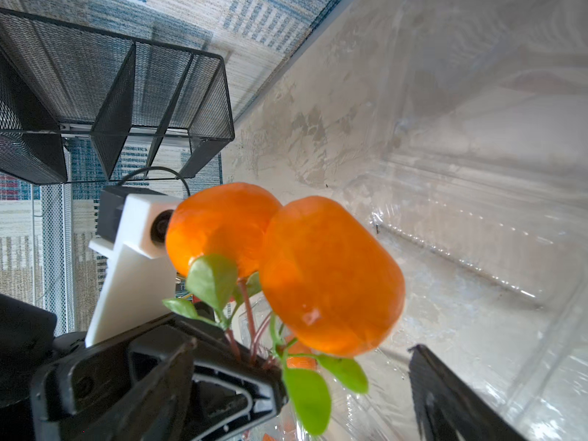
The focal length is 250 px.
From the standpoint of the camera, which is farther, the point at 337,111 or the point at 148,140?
the point at 148,140

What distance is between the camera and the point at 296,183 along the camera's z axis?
385mm

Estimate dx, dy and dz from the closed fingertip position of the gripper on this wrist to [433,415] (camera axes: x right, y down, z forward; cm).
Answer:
(4.2, 1.0, -1.6)

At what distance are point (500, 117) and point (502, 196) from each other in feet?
0.162

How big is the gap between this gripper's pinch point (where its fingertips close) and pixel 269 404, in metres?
0.039

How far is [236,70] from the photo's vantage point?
0.442 m

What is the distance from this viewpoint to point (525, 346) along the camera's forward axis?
15.7cm

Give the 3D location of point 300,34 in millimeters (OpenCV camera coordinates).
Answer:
(11, -252, 358)

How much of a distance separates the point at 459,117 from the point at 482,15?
6.3 centimetres

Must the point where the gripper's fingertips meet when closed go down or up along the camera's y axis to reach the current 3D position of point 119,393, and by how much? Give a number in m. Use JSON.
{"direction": "down", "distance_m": 0.034}

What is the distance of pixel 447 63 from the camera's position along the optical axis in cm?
18.7

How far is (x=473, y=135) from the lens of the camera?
0.574ft

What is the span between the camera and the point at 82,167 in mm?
615

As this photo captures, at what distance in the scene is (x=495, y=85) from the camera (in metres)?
0.162

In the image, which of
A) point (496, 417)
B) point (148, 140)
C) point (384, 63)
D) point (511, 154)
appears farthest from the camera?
point (148, 140)

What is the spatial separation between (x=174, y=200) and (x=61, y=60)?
0.420 m

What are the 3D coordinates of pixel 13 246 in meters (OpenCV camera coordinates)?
(-0.614, 0.052, 0.562)

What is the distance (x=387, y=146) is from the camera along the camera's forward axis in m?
0.238

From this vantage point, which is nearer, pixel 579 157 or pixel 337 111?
pixel 579 157

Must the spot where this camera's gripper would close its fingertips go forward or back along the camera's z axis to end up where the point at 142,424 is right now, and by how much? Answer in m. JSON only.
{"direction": "back", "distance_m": 0.027}

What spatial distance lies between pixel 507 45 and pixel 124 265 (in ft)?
0.857

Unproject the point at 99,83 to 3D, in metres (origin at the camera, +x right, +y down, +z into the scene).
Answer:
(-0.334, -0.221, 0.435)

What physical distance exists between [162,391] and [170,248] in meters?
0.053

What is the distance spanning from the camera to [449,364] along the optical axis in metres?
0.199

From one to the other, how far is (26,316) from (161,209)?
11.9 cm

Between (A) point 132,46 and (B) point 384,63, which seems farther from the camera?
(A) point 132,46

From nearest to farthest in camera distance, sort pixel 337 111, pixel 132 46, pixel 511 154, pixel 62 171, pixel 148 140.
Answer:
pixel 511 154 → pixel 337 111 → pixel 132 46 → pixel 62 171 → pixel 148 140
